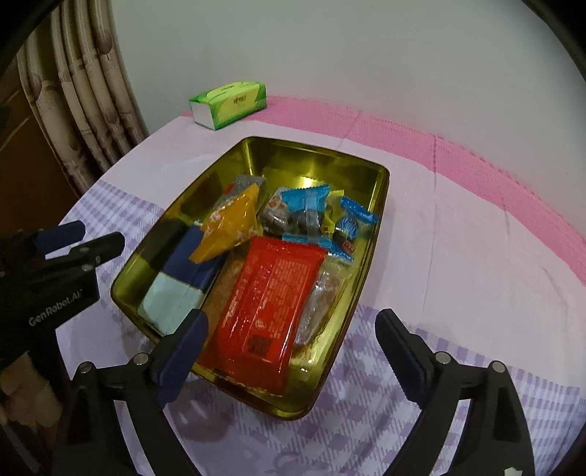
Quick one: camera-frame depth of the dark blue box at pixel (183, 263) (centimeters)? 18.8 cm
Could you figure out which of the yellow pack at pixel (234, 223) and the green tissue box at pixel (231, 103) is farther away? the green tissue box
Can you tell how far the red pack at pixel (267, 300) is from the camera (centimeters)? 14.8 cm
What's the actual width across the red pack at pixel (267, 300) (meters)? 0.050 m
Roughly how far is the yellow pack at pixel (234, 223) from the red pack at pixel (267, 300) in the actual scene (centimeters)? 6.5 cm
